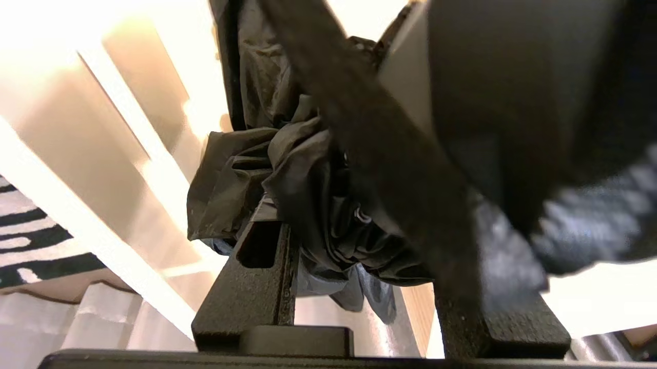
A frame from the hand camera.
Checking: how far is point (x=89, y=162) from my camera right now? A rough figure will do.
16 cm
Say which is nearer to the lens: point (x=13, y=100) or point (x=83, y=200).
point (x=13, y=100)
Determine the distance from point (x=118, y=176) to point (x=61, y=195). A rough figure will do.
3 cm
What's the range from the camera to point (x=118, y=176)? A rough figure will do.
18 cm
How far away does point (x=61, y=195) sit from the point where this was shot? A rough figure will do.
15 cm
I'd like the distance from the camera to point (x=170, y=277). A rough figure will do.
21 cm
